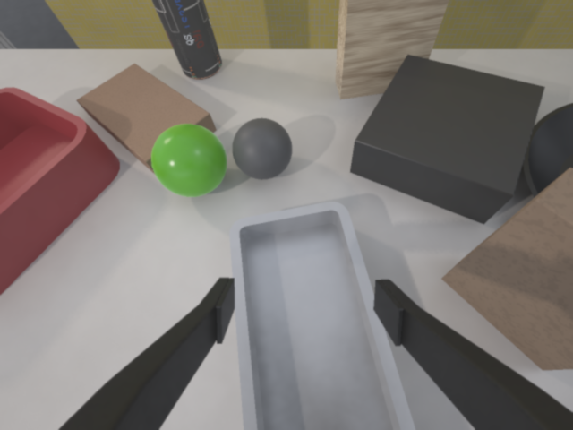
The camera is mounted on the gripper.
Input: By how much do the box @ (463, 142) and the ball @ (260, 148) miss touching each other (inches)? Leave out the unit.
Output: 2.2
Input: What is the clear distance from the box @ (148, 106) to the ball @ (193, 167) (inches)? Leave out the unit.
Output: 0.4
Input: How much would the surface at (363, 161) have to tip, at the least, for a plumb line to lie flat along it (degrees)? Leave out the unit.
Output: 0
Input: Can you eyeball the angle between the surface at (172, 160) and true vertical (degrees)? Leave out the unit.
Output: 52
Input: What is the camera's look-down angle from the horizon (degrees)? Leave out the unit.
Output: 61
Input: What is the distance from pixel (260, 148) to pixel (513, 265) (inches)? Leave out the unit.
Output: 7.6
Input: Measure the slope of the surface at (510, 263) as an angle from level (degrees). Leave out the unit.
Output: 90
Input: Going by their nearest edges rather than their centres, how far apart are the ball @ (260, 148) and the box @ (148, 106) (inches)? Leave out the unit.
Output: 2.2
